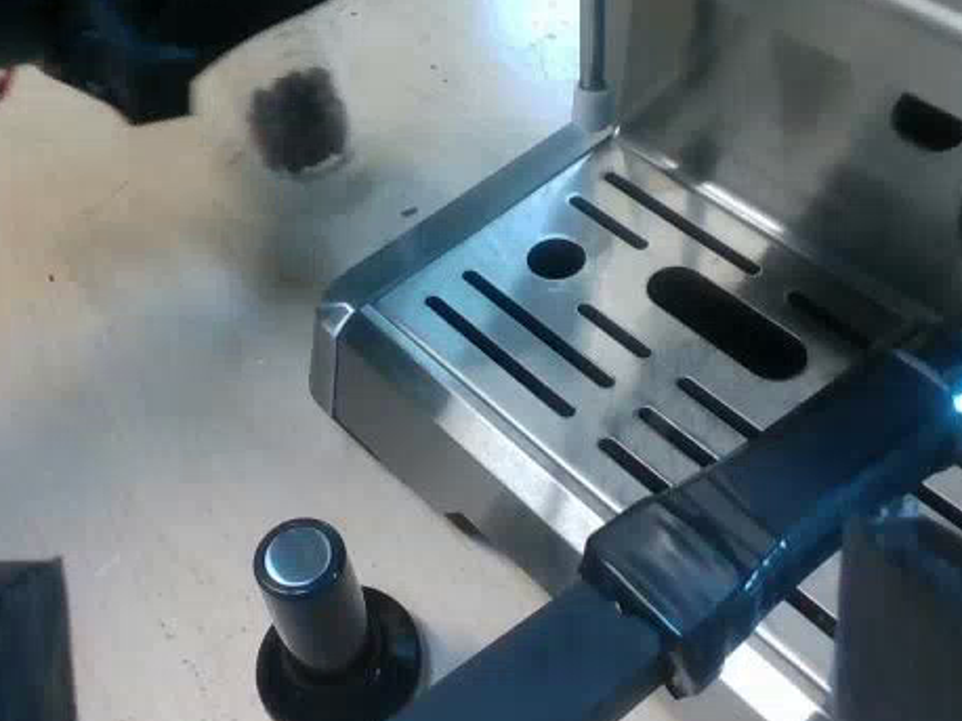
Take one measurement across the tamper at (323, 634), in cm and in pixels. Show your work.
Physical span ≈ 4.6 cm
Edges: (258, 693), (376, 588)
Apparent span = √((376 - 258)² + (693 - 588)²) = 158 px
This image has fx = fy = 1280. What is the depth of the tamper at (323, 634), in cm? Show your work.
Depth = focal length · physical span / apparent span = 1280 · 4.6 / 158 = 37.3 cm
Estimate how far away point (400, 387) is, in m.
0.39
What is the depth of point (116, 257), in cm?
52.3
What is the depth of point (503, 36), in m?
0.59
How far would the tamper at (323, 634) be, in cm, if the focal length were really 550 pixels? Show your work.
Depth = focal length · physical span / apparent span = 550 · 4.6 / 158 = 16.0 cm
